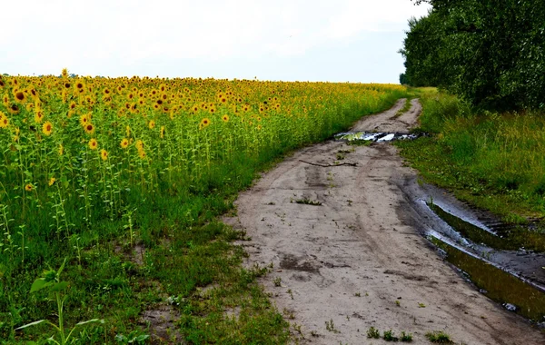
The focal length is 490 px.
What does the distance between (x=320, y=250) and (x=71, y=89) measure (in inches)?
274

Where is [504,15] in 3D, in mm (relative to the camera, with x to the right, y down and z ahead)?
(6138, -4144, 13016)

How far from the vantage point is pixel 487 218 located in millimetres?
9250

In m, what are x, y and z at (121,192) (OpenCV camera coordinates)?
(-2.78, 0.38, 9.06)

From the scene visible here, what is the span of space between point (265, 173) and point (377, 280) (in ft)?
21.3

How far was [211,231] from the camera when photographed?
7.79 meters

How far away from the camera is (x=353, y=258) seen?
696 centimetres

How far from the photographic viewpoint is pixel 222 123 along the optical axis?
14.1m

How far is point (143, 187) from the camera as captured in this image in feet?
30.5

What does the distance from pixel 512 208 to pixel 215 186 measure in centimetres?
605

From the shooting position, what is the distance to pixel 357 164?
1381 cm

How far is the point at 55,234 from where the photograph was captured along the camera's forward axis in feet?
23.9

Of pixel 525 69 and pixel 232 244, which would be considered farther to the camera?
pixel 525 69

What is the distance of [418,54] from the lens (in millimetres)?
21078

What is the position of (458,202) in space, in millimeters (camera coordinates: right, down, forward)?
(3889, 618, 10305)

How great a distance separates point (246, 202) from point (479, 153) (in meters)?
7.24

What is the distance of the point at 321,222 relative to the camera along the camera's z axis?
8.50 meters

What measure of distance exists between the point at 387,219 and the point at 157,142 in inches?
195

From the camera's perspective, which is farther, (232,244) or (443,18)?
(443,18)

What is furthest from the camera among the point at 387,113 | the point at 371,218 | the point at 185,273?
the point at 387,113

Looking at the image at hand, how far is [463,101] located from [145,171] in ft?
39.7

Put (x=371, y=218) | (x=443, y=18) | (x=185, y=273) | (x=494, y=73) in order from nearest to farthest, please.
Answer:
1. (x=185, y=273)
2. (x=371, y=218)
3. (x=494, y=73)
4. (x=443, y=18)

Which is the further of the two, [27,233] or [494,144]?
[494,144]
